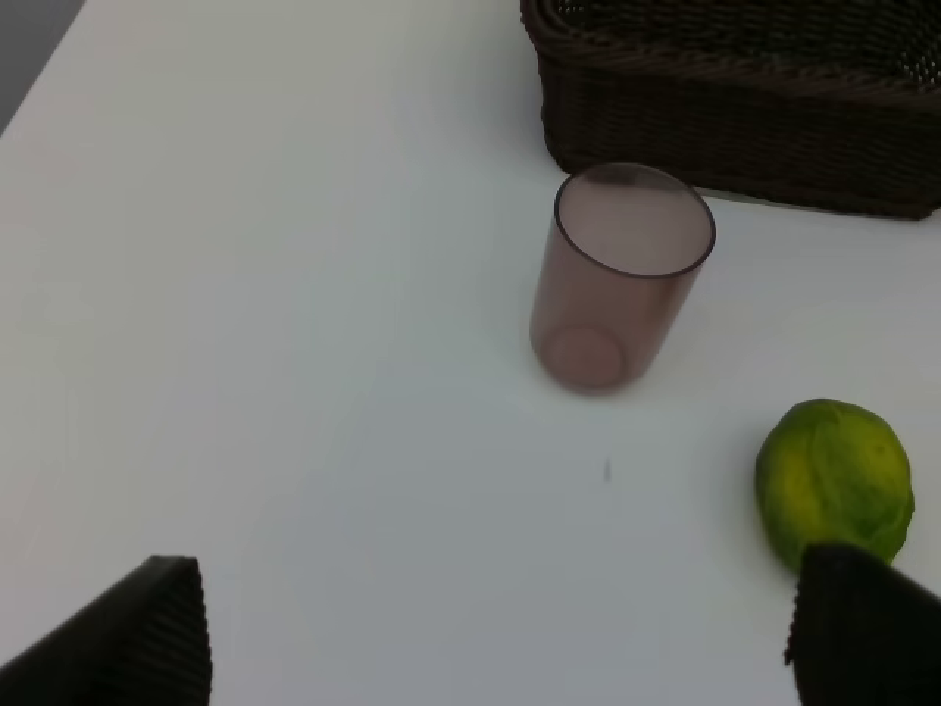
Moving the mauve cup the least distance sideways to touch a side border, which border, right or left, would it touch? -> Right
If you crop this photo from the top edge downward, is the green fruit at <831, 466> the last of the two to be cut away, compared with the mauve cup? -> Yes
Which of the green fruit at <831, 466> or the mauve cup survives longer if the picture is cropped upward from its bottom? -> The mauve cup
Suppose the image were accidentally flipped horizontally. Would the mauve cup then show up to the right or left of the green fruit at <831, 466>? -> Right
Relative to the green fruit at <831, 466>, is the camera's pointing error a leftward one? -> Yes
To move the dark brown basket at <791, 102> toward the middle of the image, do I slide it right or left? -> Left
